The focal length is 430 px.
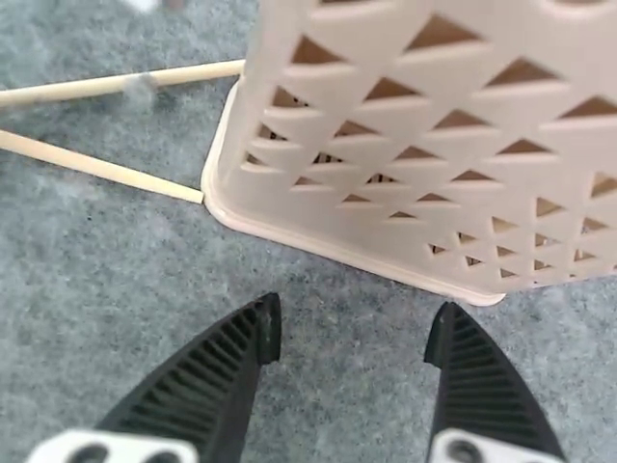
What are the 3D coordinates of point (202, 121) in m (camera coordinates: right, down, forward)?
(-0.044, -0.043, 0.169)

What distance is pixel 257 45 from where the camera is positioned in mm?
84

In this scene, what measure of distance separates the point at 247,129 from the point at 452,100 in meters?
0.048

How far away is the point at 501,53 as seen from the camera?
0.229 feet

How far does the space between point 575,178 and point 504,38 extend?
0.045 metres

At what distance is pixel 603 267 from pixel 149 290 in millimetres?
146

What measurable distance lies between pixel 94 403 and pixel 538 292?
0.182 metres

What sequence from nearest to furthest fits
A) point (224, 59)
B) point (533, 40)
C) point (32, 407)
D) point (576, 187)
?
point (533, 40), point (576, 187), point (32, 407), point (224, 59)

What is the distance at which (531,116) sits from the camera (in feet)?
0.267

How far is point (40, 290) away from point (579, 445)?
0.215m

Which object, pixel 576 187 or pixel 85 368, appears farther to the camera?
pixel 85 368

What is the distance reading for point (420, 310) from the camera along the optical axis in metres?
0.177

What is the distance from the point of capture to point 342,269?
0.560ft

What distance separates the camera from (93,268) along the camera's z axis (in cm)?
14.3

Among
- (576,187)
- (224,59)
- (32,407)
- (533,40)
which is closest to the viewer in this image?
(533,40)

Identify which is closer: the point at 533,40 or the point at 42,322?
the point at 533,40

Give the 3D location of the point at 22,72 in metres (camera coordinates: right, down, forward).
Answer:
(-0.104, -0.056, 0.154)

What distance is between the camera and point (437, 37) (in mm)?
71

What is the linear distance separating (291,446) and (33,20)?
0.179 m

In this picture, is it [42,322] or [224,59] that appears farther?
[224,59]

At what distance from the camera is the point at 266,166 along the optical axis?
118 mm

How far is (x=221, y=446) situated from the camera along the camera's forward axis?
3.19 inches

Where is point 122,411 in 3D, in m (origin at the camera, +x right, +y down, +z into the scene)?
(-0.037, 0.034, 0.082)
